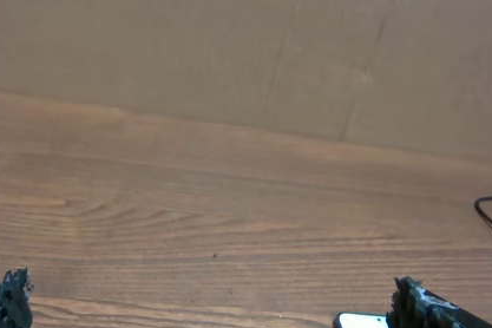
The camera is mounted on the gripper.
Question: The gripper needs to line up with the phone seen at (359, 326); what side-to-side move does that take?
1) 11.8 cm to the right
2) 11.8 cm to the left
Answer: 1

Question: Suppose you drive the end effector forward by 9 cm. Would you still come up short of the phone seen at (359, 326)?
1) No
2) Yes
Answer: 2

